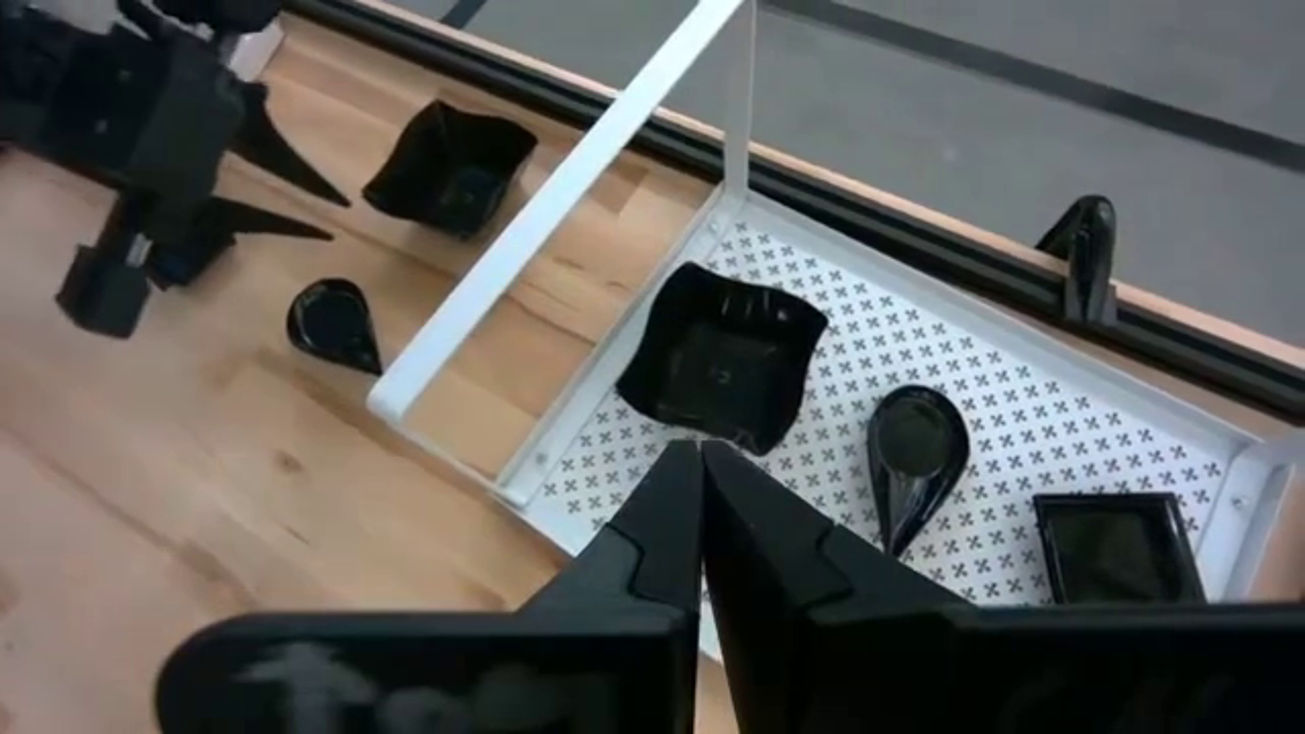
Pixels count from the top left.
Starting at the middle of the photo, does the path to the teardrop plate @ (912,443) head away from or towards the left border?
away from

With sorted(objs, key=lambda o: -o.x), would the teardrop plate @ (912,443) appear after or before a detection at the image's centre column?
before

